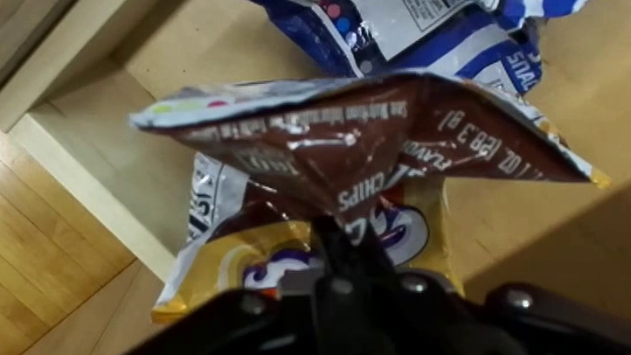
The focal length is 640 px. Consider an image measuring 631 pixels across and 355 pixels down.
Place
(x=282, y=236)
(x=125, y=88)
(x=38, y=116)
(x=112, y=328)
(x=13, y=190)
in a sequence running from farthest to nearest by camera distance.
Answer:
(x=13, y=190) > (x=112, y=328) > (x=125, y=88) > (x=38, y=116) > (x=282, y=236)

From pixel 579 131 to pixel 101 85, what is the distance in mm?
219

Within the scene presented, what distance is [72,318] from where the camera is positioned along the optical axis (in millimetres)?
1211

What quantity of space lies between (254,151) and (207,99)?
0.055 feet

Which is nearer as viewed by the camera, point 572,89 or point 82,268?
point 572,89

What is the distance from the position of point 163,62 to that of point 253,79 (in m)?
0.05

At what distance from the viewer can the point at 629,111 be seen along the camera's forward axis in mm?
307

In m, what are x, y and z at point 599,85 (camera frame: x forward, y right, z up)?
(0.304, 0.123, 0.040)

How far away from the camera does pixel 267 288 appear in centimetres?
16.0

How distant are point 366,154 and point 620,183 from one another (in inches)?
8.60

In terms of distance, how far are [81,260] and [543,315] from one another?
1261 millimetres

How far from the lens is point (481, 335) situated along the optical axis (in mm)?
108

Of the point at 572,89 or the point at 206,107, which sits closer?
the point at 206,107

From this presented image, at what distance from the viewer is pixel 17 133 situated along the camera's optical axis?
23.0cm

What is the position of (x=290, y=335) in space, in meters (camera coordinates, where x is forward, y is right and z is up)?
(0.123, -0.005, -0.030)

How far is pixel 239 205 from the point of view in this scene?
16.5cm

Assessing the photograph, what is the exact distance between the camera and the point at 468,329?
0.11 m

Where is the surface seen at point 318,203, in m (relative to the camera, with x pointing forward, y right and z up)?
(0.149, 0.000, -0.006)

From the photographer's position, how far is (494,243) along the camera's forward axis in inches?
13.33

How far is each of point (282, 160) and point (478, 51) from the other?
13.3 cm

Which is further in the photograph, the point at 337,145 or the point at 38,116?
the point at 38,116

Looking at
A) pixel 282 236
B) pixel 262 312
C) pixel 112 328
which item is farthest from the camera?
pixel 112 328

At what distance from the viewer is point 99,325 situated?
95.8cm
